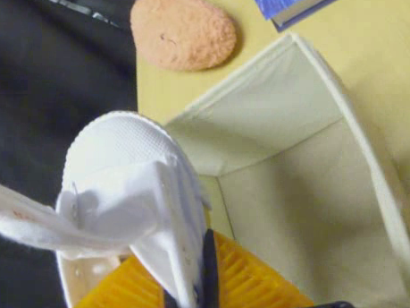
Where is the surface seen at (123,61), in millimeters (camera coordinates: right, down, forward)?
(-228, -294, 761)

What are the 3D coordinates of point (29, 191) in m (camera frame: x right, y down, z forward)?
(-0.331, 0.091, 0.483)

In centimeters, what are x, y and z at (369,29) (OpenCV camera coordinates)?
(20.0, -16.3, 27.9)

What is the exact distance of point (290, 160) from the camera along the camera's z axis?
304 millimetres

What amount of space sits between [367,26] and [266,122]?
20.3 centimetres

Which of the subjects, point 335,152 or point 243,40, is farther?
point 243,40

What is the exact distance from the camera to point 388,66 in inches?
10.32

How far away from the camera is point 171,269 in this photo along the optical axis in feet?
0.337

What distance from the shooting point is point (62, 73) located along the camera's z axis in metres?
0.611

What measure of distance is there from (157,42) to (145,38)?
3.2cm

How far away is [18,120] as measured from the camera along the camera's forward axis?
49.4cm

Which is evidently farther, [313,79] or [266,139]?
[266,139]

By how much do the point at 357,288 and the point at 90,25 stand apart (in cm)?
84.9

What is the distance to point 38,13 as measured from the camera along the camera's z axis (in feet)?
1.832

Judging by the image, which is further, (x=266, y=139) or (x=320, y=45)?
(x=320, y=45)

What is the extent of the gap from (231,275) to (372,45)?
317mm

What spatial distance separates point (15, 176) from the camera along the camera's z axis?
0.467 m

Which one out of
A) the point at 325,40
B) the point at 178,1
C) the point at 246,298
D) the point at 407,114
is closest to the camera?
the point at 246,298

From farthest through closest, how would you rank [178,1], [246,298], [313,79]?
[178,1]
[313,79]
[246,298]

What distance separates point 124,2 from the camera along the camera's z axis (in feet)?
2.236

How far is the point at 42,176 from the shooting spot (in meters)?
0.512

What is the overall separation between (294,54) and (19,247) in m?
0.554

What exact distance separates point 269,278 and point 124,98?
717 millimetres
